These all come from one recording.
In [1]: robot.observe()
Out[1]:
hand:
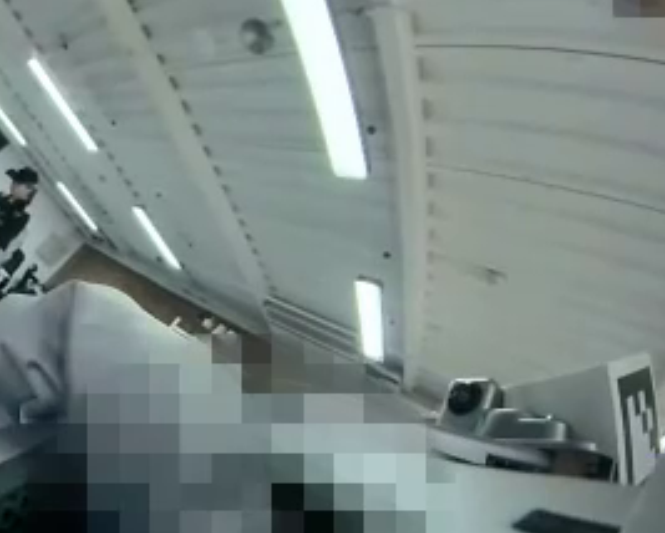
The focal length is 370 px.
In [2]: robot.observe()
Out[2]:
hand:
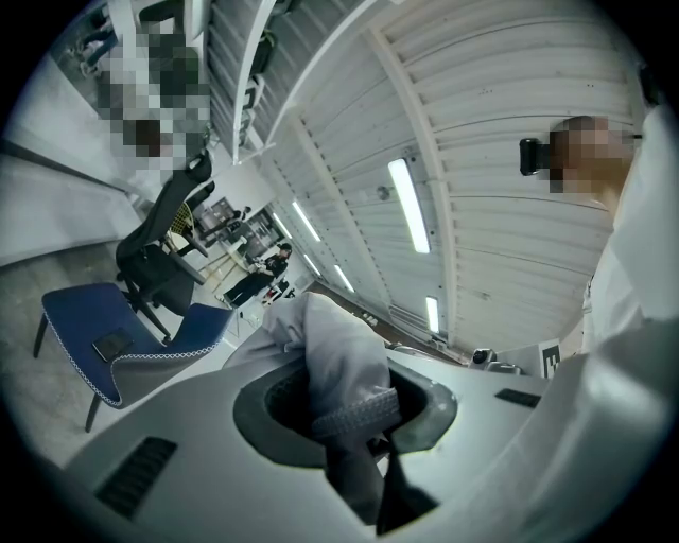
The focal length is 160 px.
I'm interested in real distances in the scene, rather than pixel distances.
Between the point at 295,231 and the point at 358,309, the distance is 10.3 ft.
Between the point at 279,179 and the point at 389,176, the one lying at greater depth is the point at 279,179.
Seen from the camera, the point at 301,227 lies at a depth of 15.1 ft.
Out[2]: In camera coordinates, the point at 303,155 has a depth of 9.2 ft.
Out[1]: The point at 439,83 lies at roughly 6.3 ft from the camera.
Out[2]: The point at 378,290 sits 14.2 ft from the camera.
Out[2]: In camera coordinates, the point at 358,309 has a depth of 16.8 ft.
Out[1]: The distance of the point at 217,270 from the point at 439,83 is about 12.9 ft.
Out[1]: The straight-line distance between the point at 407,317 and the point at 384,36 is 7.5 ft.
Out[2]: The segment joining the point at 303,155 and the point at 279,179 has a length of 5.0 ft.
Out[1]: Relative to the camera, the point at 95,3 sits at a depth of 6.7 ft.
